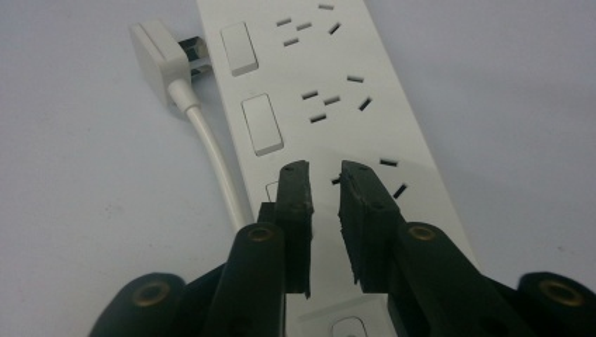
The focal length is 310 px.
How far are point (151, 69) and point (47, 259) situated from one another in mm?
121

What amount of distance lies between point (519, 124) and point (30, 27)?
0.309 meters

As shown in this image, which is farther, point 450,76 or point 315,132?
point 450,76

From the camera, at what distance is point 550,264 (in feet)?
0.471

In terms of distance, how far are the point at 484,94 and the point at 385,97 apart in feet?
0.206

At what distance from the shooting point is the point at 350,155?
0.139 metres

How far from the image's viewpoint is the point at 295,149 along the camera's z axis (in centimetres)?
14.2

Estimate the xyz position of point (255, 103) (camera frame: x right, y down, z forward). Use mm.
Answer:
(-21, -32, 149)

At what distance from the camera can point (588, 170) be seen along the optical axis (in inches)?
5.92

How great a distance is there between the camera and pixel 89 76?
0.632 ft

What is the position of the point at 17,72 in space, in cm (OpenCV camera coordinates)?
(-18.3, -6.3, 19.9)

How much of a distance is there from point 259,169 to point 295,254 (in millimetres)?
69

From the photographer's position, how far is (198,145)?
0.175 metres

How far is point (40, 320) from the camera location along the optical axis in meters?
0.163

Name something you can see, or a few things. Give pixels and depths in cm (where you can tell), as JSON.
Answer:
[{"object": "white cable", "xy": [214, 162]}, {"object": "power strip", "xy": [331, 69], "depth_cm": 14.9}]

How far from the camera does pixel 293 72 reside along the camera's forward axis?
151 millimetres

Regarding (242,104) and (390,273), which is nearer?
(390,273)

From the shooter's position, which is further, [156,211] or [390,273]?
[156,211]
